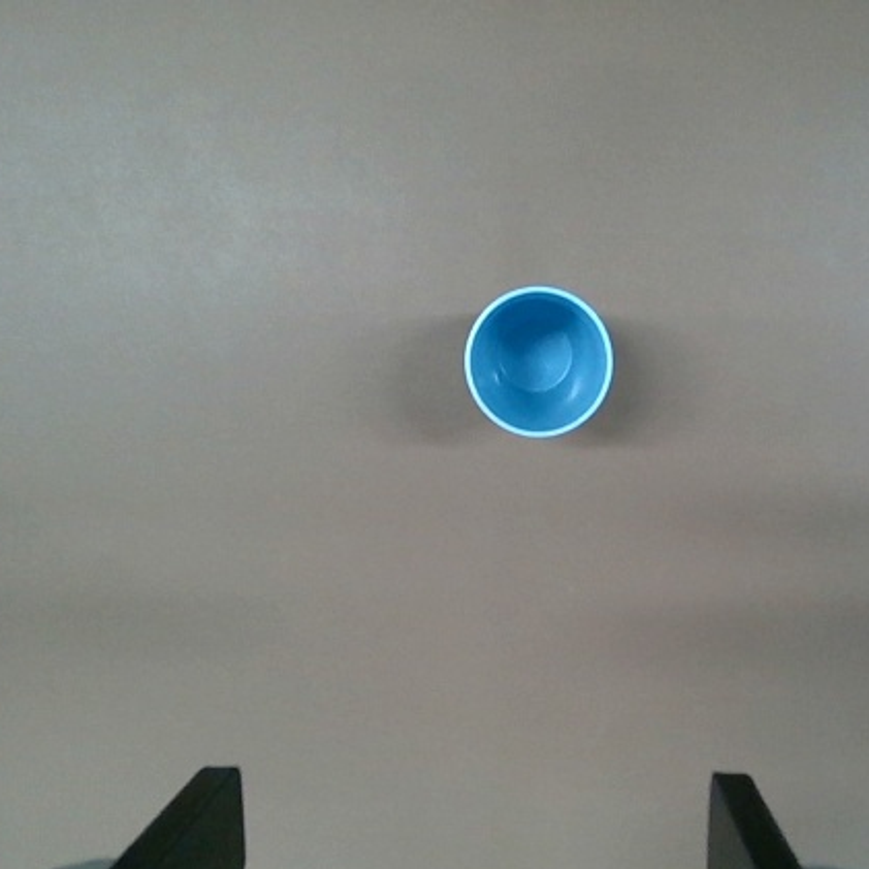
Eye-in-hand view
Operator: Looking down the gripper's axis, how far ahead of the tips is the cup?
(A) 7.0 inches
(B) 30.4 inches
(C) 14.6 inches
(D) 3.4 inches
Robot: C
Operator: Left or right of the gripper: the cup?
(A) right
(B) left
Robot: A
